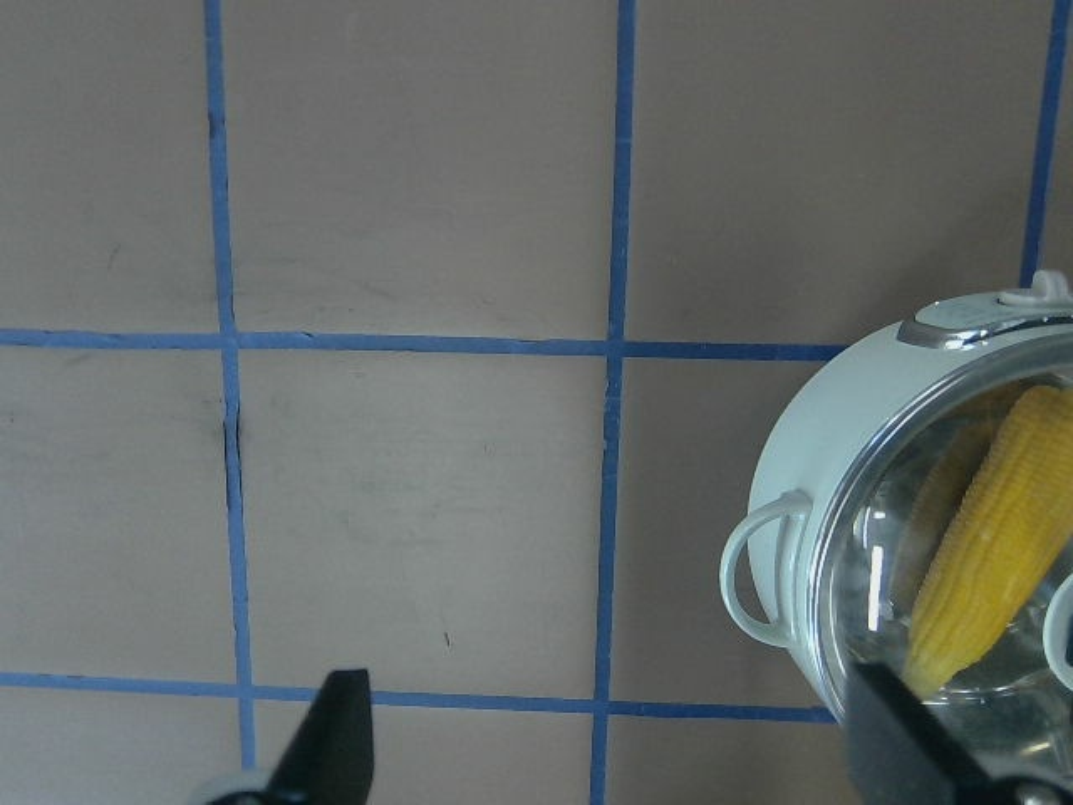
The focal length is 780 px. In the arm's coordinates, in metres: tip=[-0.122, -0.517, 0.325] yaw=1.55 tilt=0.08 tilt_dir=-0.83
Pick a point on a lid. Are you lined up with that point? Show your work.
Lid: pixel (941, 569)
Where the gripper would land: (589, 416)
Offset right in the picture ≈ 0.185 m
Offset up in the picture ≈ -0.071 m
Picture right, in the arm's axes = (cos(yaw), sin(yaw)) = (cos(1.55), sin(1.55)) = (0.021, 1.000)
Picture up, in the arm's axes = (-sin(yaw), cos(yaw)) = (-1.000, 0.021)
Move = offset right × picture right + offset up × picture up = 0.185 × (0.021, 1.000) + (-0.071) × (-1.000, 0.021) = (0.075, 0.184) m
New position = tip + move = (-0.122, -0.517) + (0.075, 0.184) = (-0.047, -0.333) m
Length of the move = √(0.075² + 0.184²) = 0.199 m
Lined up (within 0.02 m)? 0.199 ≥ 0.02, so no
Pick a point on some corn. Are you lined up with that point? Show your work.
Corn: pixel (1011, 527)
Where the gripper would land: (589, 416)
Offset right in the picture ≈ 0.208 m
Offset up in the picture ≈ -0.042 m
Picture right, in the arm's axes = (cos(yaw), sin(yaw)) = (cos(1.55), sin(1.55)) = (0.021, 1.000)
Picture up, in the arm's axes = (-sin(yaw), cos(yaw)) = (-1.000, 0.021)
Move = offset right × picture right + offset up × picture up = 0.208 × (0.021, 1.000) + (-0.042) × (-1.000, 0.021) = (0.046, 0.207) m
New position = tip + move = (-0.122, -0.517) + (0.046, 0.207) = (-0.076, -0.310) m
Length of the move = √(0.046² + 0.207²) = 0.212 m
Lined up (within 0.02 m)? 0.212 ≥ 0.02, so no
